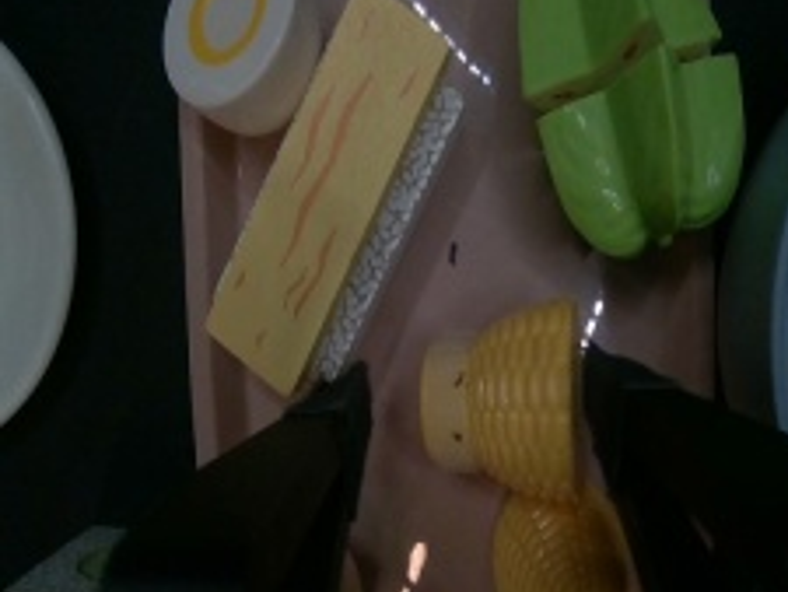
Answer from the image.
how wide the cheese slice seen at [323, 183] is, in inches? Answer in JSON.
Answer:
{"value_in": 1.1}
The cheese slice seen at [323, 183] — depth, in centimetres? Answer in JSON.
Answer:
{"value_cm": 14.3}
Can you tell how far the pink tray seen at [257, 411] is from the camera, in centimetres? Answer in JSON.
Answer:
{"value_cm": 17.6}
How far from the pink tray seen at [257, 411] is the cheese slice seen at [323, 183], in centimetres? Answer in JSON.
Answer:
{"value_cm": 6.6}
